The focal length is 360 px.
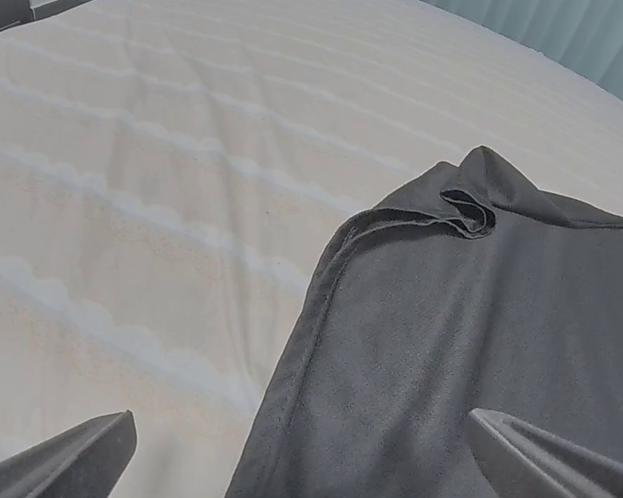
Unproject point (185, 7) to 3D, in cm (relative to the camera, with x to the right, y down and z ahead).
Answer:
(-20.3, -39.2, 50.1)

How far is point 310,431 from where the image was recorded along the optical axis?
0.154m

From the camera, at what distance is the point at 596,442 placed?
171 millimetres

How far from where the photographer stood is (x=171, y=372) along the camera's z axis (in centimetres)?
16.1

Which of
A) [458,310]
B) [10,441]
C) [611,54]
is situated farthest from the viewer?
[611,54]

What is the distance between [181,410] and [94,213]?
13.3cm

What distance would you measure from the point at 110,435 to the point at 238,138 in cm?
24.7

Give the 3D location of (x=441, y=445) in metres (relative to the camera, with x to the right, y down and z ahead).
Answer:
(0.064, 0.096, 0.159)

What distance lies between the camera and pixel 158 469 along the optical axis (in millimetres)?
134

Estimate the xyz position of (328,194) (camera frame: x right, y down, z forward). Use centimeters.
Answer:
(1.3, -4.0, 26.7)

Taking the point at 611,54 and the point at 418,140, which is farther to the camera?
the point at 611,54

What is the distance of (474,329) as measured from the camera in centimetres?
21.0

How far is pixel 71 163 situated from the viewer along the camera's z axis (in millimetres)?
226

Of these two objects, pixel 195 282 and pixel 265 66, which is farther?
pixel 265 66

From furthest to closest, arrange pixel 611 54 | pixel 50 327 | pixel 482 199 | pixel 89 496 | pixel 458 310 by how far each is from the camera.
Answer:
pixel 611 54
pixel 482 199
pixel 458 310
pixel 50 327
pixel 89 496

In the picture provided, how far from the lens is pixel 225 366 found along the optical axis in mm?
169

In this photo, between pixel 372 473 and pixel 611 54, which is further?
pixel 611 54

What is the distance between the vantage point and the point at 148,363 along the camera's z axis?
0.160 meters

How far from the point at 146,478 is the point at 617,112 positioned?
125.6 centimetres

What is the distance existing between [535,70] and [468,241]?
2.634ft

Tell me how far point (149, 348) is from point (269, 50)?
0.400 meters

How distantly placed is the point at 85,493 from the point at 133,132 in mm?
262

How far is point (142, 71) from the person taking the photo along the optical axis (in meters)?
0.329
